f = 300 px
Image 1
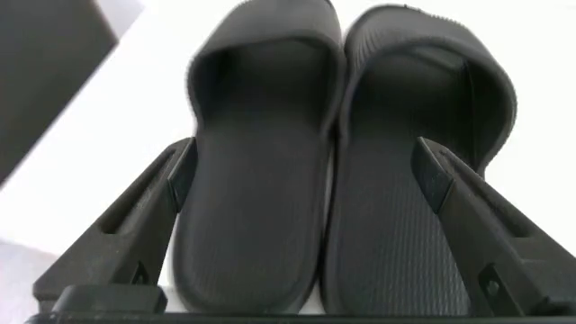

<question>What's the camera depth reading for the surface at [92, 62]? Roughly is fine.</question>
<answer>49 centimeters.</answer>
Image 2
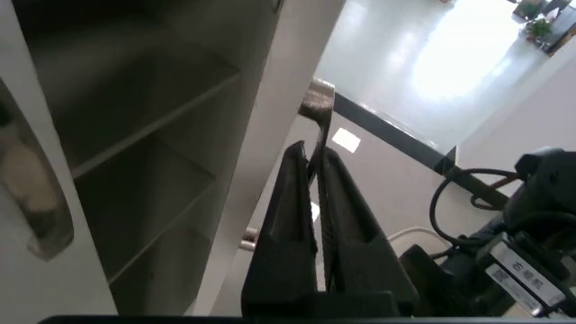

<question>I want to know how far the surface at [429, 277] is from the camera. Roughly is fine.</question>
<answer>25 centimeters.</answer>
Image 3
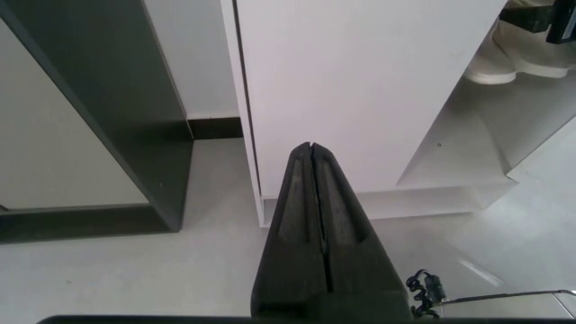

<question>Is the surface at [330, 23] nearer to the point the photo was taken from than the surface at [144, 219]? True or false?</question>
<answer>True.</answer>
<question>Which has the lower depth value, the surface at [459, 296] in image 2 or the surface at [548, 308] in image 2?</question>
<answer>The surface at [548, 308] in image 2.</answer>
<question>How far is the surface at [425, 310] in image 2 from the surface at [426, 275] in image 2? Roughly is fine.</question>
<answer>3 centimeters.</answer>
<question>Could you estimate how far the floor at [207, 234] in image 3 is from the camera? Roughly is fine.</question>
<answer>70 centimeters.</answer>
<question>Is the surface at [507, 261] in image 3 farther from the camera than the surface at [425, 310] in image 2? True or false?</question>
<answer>True.</answer>
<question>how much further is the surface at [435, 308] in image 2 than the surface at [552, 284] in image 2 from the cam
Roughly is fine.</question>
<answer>8 centimeters.</answer>
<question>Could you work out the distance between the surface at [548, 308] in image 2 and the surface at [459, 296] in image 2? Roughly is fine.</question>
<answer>8 centimeters.</answer>
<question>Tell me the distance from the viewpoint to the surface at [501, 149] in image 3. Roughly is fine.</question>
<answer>63 centimeters.</answer>
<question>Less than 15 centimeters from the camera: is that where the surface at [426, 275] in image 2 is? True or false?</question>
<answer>False.</answer>
